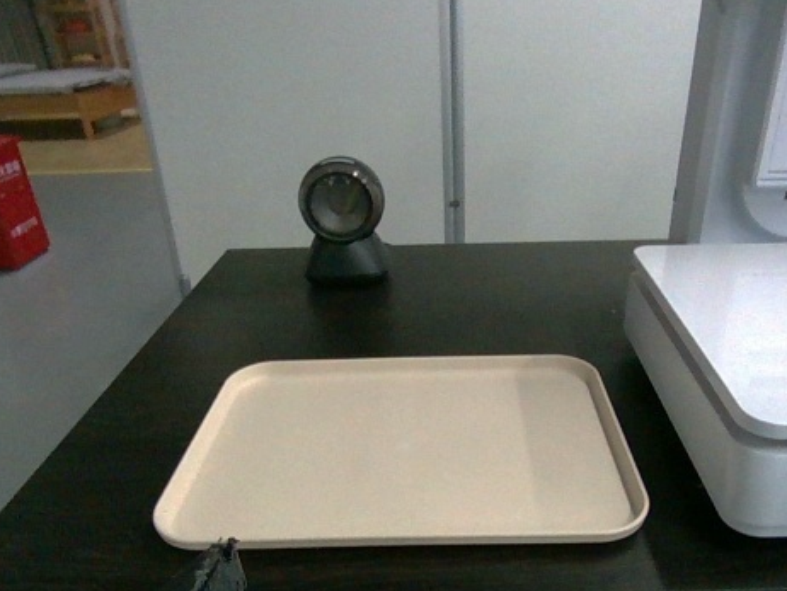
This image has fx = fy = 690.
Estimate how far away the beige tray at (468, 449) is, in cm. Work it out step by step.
True span ≈ 30.3 cm
Edges: (185, 455), (626, 447)
Apparent span = √((626 − 185)² + (455 − 447)²) = 441 px
Distance from the camera = focal length × true span / apparent span = 690 × 30.3 / 441 = 47.4 cm
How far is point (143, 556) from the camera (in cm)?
40.3
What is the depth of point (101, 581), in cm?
38.7
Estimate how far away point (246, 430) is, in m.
0.514
